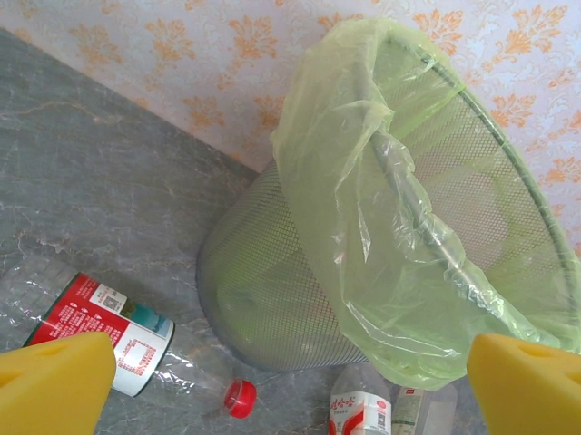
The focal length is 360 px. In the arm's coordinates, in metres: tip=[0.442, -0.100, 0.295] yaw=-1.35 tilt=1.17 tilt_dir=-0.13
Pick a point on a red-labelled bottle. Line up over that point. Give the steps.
Red-labelled bottle: pixel (85, 308)
Going straight down, the gripper lands at: (70, 422)
Offset right in the picture ≈ -0.023 m (measured in the arm's xy plane; from this camera angle, the point appears right of the landing spot)
Offset up in the picture ≈ 0.070 m
Picture right, in the arm's axes = (cos(yaw), sin(yaw)) = (cos(-1.35), sin(-1.35)) = (0.219, -0.976)
Picture up, in the arm's axes = (-sin(yaw), cos(yaw)) = (0.976, 0.219)
Move = offset right · picture right + offset up · picture up = -0.023 · (0.219, -0.976) + 0.070 · (0.976, 0.219) = (0.063, 0.038) m
Target = tip + move = (0.442, -0.100) + (0.063, 0.038) = (0.505, -0.062) m
Length of the move = √(0.063² + 0.038²) = 0.074 m
Lined up already (within 0.02 m)? 0.074 ≥ 0.02, so no
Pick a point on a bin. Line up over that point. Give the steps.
Bin: pixel (408, 227)
Going straight down, the gripper lands at: (70, 422)
Offset right in the picture ≈ 0.080 m
Offset up in the picture ≈ 0.071 m
Picture right, in the arm's axes = (cos(yaw), sin(yaw)) = (cos(-1.35), sin(-1.35)) = (0.219, -0.976)
Picture up, in the arm's axes = (-sin(yaw), cos(yaw)) = (0.976, 0.219)
Move = offset right · picture right + offset up · picture up = 0.080 · (0.219, -0.976) + 0.071 · (0.976, 0.219) = (0.087, -0.063) m
Target = tip + move = (0.442, -0.100) + (0.087, -0.063) = (0.529, -0.163) m
Length of the move = √(0.087² + (-0.063)²) = 0.107 m
Lined up already (within 0.02 m)? 0.107 ≥ 0.02, so no
